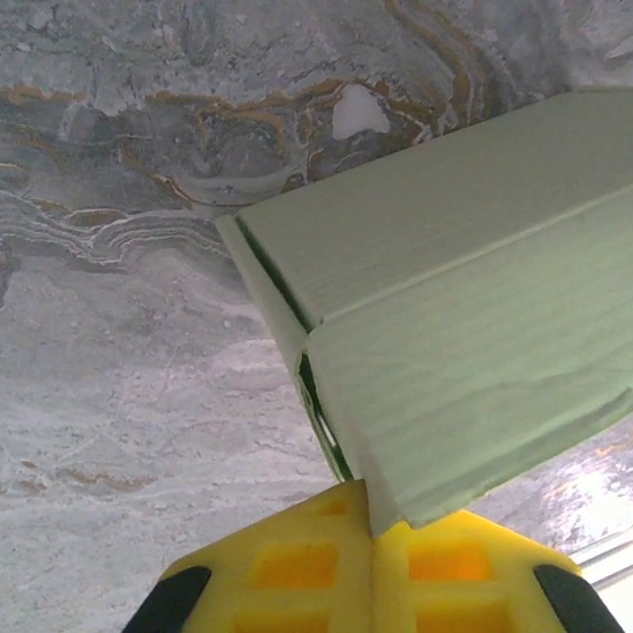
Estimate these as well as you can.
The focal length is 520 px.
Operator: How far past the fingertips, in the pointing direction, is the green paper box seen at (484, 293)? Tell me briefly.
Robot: Around 0.013 metres to go.
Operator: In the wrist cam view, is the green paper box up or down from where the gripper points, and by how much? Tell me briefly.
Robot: Roughly 0.037 metres up.
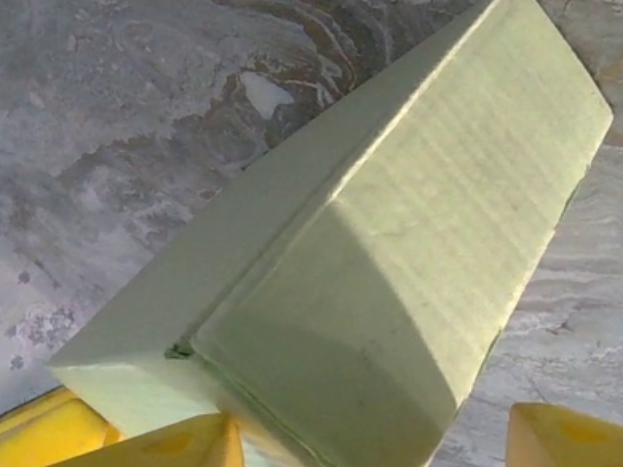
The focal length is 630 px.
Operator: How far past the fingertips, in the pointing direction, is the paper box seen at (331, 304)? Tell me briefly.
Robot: Around 0.005 metres to go.
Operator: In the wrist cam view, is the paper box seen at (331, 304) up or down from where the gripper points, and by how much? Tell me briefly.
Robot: Roughly 0.020 metres up.
